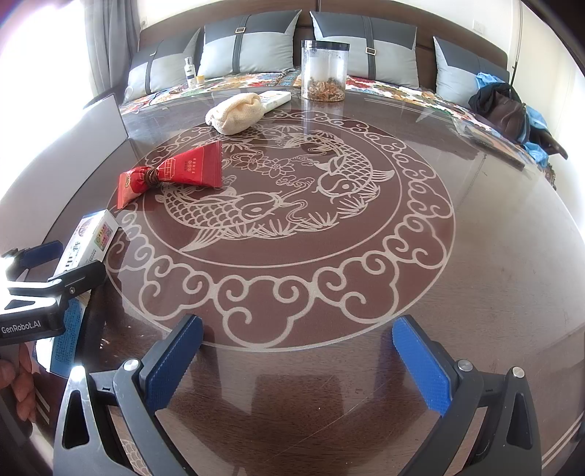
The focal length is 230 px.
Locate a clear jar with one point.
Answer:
[323,69]

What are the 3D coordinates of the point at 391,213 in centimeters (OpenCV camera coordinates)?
(7.4, -3.0, 16.4)

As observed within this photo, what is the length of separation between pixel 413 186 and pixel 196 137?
0.27m

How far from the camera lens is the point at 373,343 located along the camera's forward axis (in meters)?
0.11

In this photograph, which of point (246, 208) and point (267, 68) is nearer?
point (246, 208)

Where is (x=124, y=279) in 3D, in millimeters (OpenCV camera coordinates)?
(-126, 20, 129)

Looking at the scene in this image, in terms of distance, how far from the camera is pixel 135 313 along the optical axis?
0.12m

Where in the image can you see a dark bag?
[500,106]

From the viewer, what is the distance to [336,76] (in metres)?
0.30

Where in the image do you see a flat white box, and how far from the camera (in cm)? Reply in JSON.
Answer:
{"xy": [276, 98], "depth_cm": 29.5}

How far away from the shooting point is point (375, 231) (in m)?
0.15

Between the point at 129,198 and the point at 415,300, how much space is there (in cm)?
25.5

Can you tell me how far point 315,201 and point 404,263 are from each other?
0.08 metres

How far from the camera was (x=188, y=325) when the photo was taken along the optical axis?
0.312 ft

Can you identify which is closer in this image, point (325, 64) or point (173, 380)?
point (173, 380)

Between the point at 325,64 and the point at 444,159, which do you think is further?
the point at 325,64

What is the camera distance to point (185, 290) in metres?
0.13

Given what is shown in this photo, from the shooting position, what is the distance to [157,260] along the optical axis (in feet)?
0.46

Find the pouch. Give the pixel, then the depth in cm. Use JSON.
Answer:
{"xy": [236, 111], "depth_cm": 21.2}

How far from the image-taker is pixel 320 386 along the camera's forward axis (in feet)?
0.32

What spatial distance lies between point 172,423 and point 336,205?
181mm
